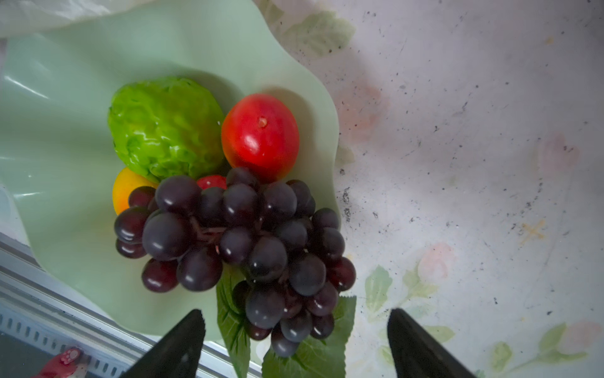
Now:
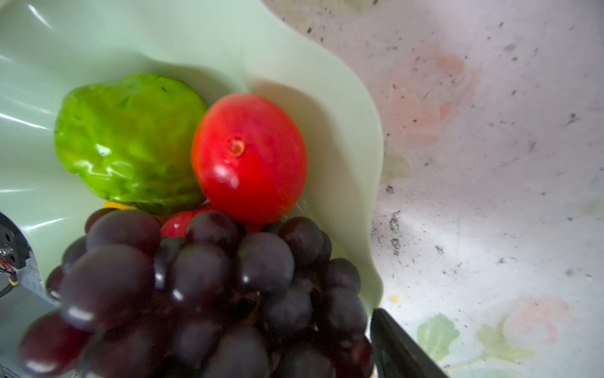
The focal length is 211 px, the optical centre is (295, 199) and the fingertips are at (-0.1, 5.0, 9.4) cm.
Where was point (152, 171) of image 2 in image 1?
[189, 138]
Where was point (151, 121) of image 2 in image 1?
[186, 102]
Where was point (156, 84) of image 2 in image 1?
[182, 81]
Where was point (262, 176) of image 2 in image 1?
[275, 144]
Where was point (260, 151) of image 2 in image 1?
[275, 127]
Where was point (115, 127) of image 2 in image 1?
[164, 104]
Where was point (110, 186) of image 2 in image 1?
[157, 151]
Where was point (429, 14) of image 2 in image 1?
[360, 62]
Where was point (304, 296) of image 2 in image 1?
[302, 227]
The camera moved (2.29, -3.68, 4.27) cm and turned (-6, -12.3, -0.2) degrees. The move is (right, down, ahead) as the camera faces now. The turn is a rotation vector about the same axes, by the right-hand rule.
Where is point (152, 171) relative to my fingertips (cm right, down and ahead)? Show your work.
In image 1: (189, 138)
Lens distortion: small
With the camera's turn undone = (189, 138) rotated by (6, 12.3, 0.2) degrees = (239, 119)
Parallax in x = 239 − 152 = 87 px
Pixels from centre = 239 − 295 = -56 px
Depth = (focal length × move right − pixels from centre × move ahead) ÷ parallax = (211 × 2.29 − (-56) × 4.27) ÷ 87 = (483.19 − (-239.12)) ÷ 87 = 722.31 ÷ 87 = 8.3 cm
Right of the camera = (x − centre x) × depth ÷ focal length = (152 − 295) × 8.3 ÷ 211 = -5.6 cm
Down from the camera = (y − centre y) × depth ÷ focal length = (171 − 199) × 8.3 ÷ 211 = -1.1 cm
From the fingertips = (right, down, depth) − fingertips = (-5.6, -1.1, 8.3) − (-0.1, 5.0, 9.4) = (-5.5, -6.1, -1.1) cm
Between the fingers? no
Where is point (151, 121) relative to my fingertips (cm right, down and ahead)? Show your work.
In image 1: (186, 102)
Lens distortion: small
With the camera's turn undone = (186, 102) rotated by (6, 12.3, 0.2) degrees = (235, 83)
Parallax in x = 235 − 151 = 84 px
Pixels from centre = 235 − 295 = -60 px
Depth = (focal length × move right − pixels from centre × move ahead) ÷ parallax = (211 × 2.29 − (-60) × 4.27) ÷ 84 = (483.19 − (-256.2)) ÷ 84 = 739.39 ÷ 84 = 8.8 cm
Right of the camera ≈ -6.0 cm
Down from the camera ≈ -3.1 cm
From the fingertips = (right, down, depth) − fingertips = (-6.0, -3.1, 8.8) − (-0.1, 5.0, 9.4) = (-5.9, -8.1, -0.6) cm
Between the fingers? no
